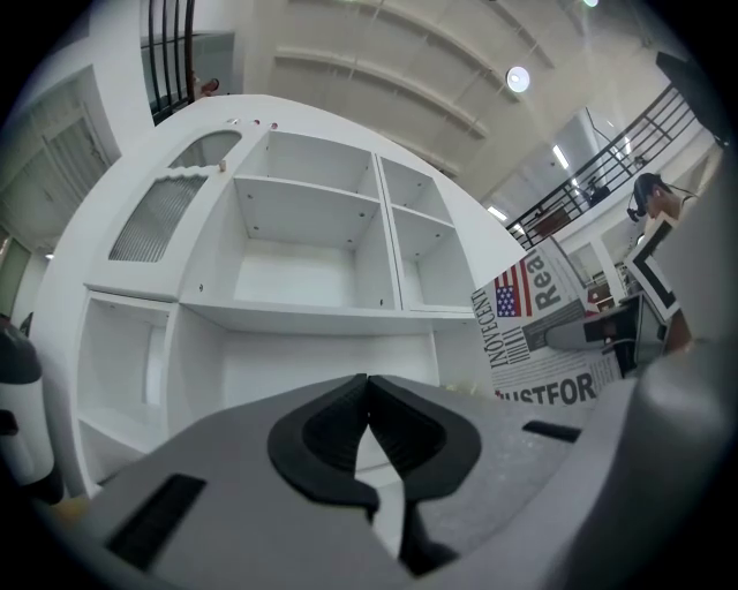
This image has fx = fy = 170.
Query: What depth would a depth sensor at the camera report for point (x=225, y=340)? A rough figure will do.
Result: Roughly 15 inches.
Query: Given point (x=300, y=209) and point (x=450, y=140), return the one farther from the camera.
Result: Point (x=450, y=140).
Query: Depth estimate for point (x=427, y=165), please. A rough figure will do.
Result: Roughly 54 inches.
